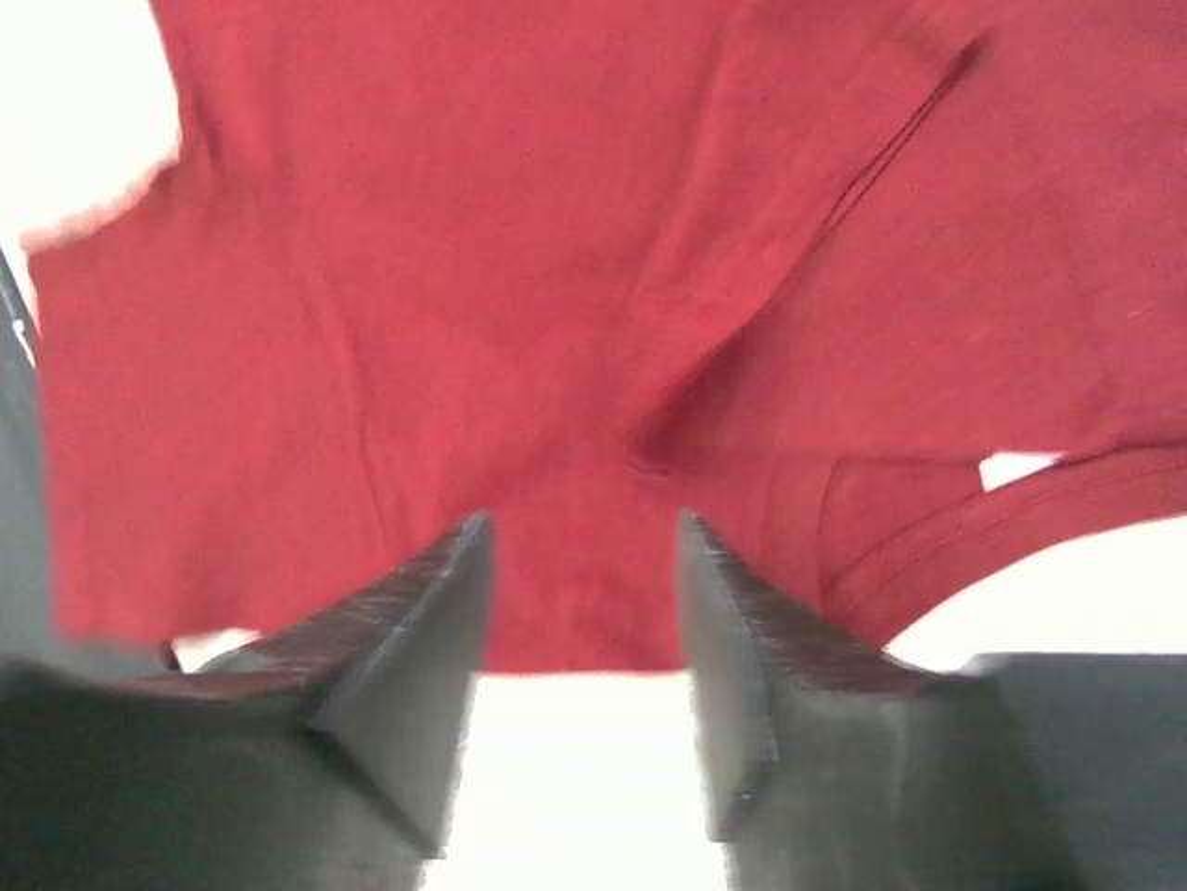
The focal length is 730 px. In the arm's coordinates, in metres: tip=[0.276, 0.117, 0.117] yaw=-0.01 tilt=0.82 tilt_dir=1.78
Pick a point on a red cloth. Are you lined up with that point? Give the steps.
Red cloth: at (583, 270)
Where the gripper would land if lowered vertically: (665, 470)
Error right in the picture ~ -0.030 m
Error up in the picture ~ 0.070 m
Picture right, in the arm's axes = (cos(yaw), sin(yaw)) = (cos(-0.01), sin(-0.01)) = (1.000, -0.010)
Picture up, in the arm's axes = (-sin(yaw), cos(yaw)) = (0.010, 1.000)
Move = error right * picture right + error up * picture up = -0.030 * (1.000, -0.010) + 0.070 * (0.010, 1.000) = (-0.029, 0.070) m
Target = tip + move = (0.276, 0.117) + (-0.029, 0.070) = (0.247, 0.187) m
Length of the move = sqrt((-0.029)**2 + 0.070**2) = 0.076 m
Lined up (within 0.02 m)? 0.076 >= 0.02, so no
